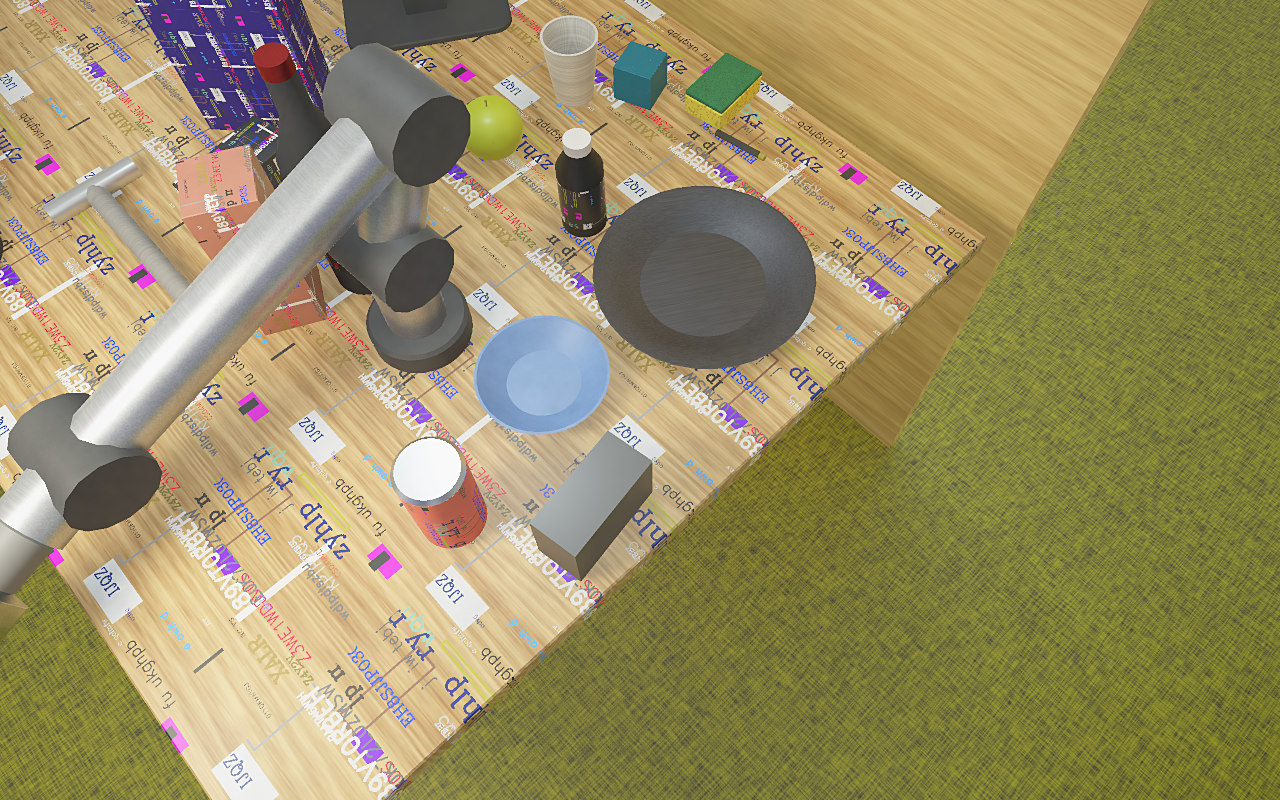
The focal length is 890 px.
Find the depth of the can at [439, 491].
Approximately 75.9 centimetres.
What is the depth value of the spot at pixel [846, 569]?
Estimated at 152.8 centimetres.
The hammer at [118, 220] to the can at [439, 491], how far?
Around 57.5 centimetres, point to point.
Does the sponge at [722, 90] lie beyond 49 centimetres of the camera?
Yes
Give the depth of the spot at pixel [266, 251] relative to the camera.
The spot at pixel [266, 251] sits about 72.6 centimetres away.
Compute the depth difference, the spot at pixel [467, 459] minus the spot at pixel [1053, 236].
About -94.8 centimetres.
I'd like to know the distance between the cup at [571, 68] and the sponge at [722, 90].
Around 18.7 centimetres.
